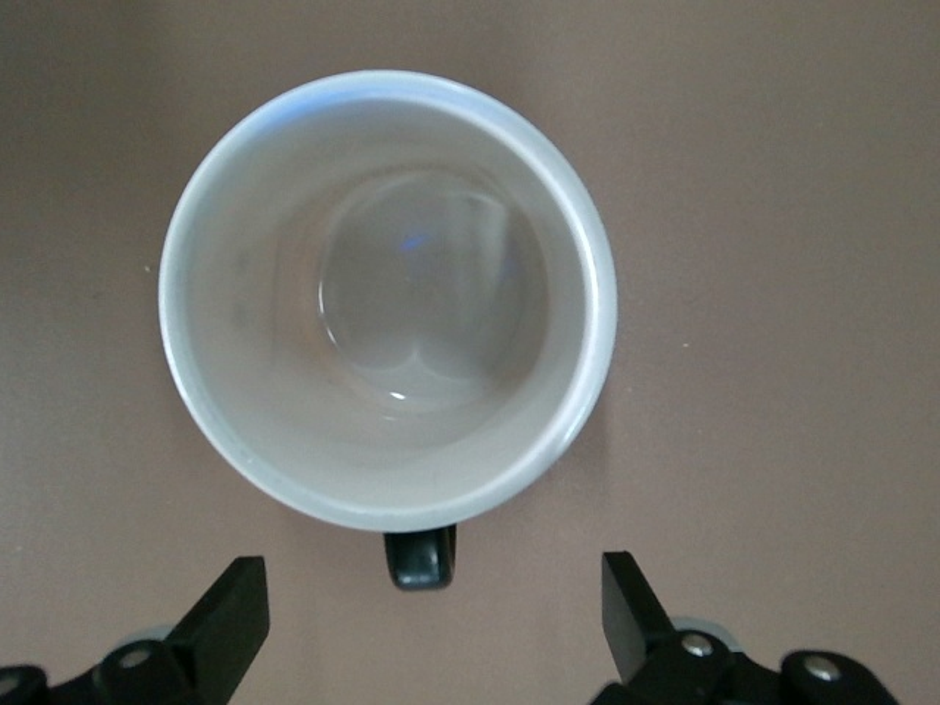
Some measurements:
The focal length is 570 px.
**What planar nudge makes the fingers point straight at the mug at (385, 301)? Round it.**
left by 1 inch and up by 3 inches

**How far must the end effector move forward until its tips are level with the mug at (385, 301)? Round it.**
2 inches

